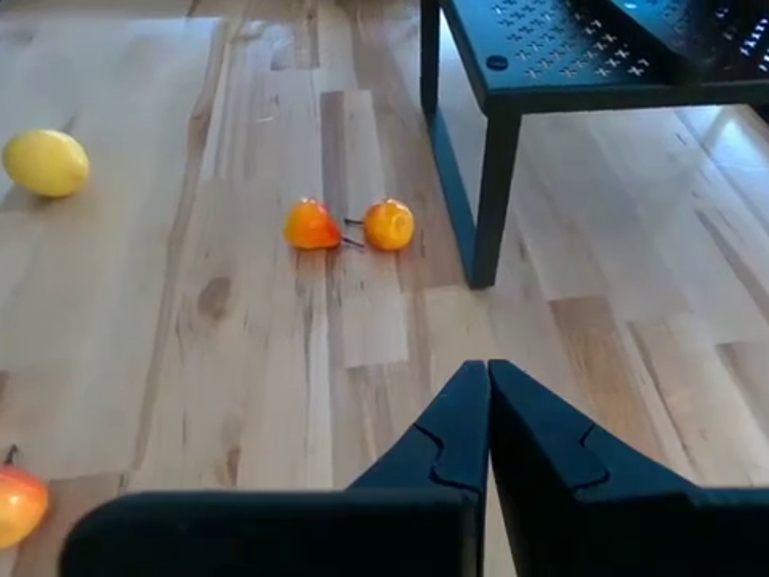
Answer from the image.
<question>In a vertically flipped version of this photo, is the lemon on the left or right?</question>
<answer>left</answer>
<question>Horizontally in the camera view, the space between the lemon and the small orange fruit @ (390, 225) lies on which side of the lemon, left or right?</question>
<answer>right</answer>
